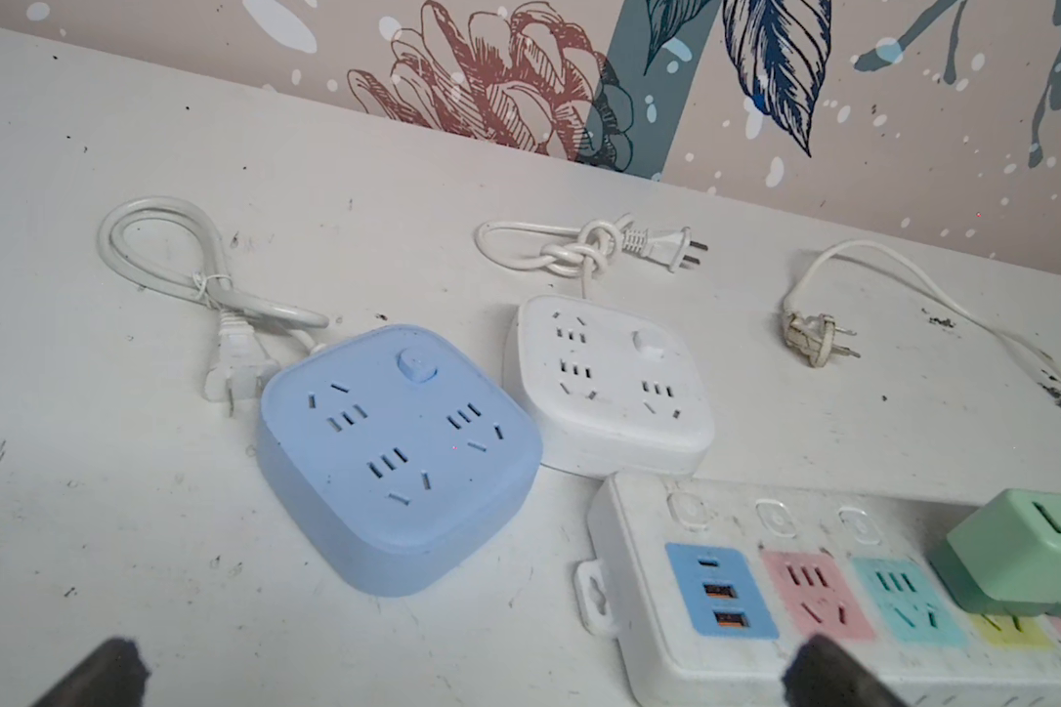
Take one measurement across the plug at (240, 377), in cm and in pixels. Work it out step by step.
True span: about 3.9 cm
Endpoints: (232, 414), (252, 327)
Span in pixels = sqrt((252 - 232)^2 + (414 - 327)^2) = 89 px
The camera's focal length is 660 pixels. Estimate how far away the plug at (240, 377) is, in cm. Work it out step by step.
Depth = focal length * true span / span in pixels = 660 * 3.9 / 89 = 28.9 cm
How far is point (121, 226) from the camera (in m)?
0.362
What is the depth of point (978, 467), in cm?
39.2
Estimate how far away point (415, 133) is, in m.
0.557
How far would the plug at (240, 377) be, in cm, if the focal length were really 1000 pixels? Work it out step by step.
Depth = focal length * true span / span in pixels = 1000 * 3.9 / 89 = 43.8 cm
